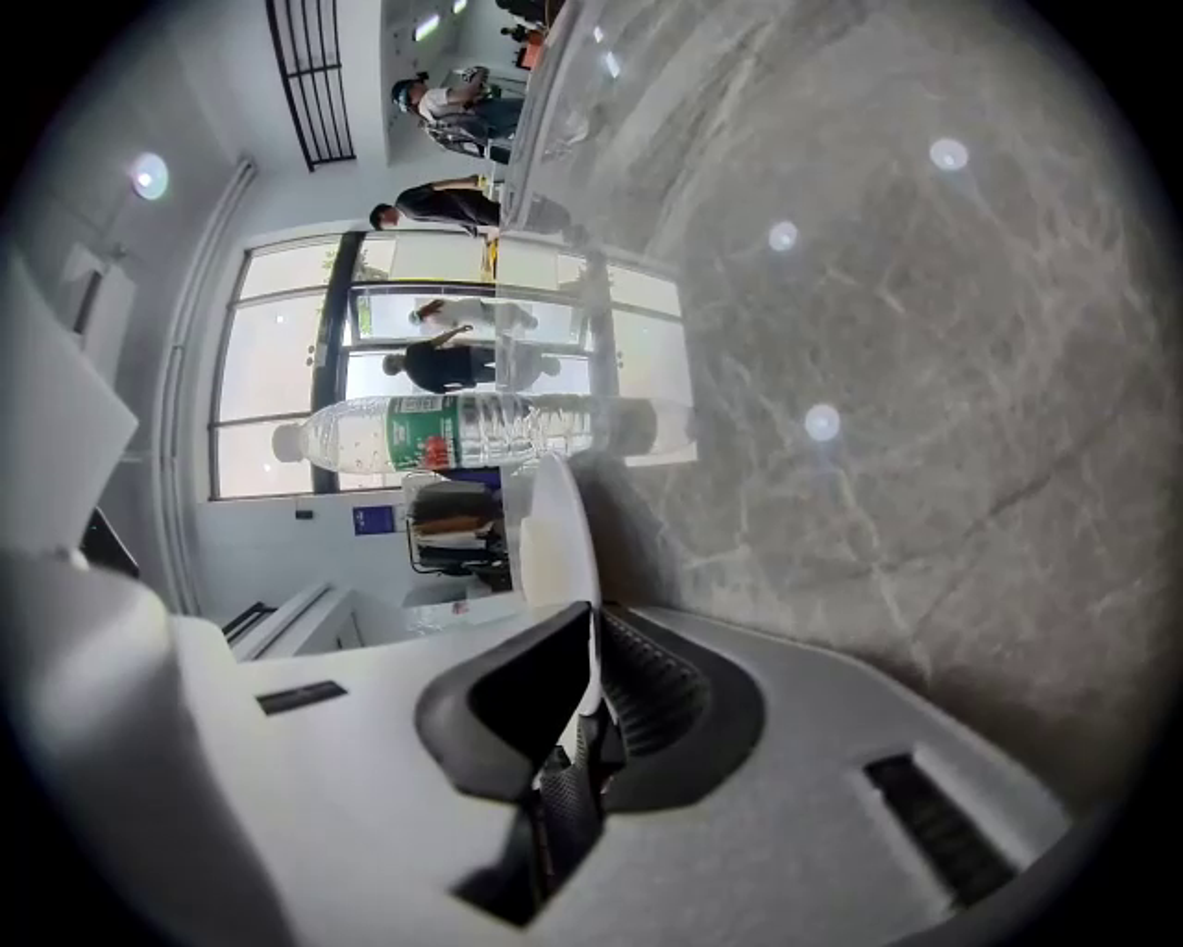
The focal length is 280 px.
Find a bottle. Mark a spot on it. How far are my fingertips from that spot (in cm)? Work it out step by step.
Where the fingertips would meet: pixel (576, 598), depth ≈ 10.7 cm
Bottle: pixel (483, 430), depth ≈ 21.7 cm
Forward = object depth − fingertip depth = 21.7 − 10.7 = 11.0 cm
Right of the fingertips ≈ -8.4 cm
Down from the fingertips ≈ -8.4 cm
Distance = √(forward² + right² + down²) = √(11.0² + (-8.4)² + (-8.4)²) = 16.2 cm
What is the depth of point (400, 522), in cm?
277.4
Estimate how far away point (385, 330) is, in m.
2.993
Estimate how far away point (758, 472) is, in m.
0.066
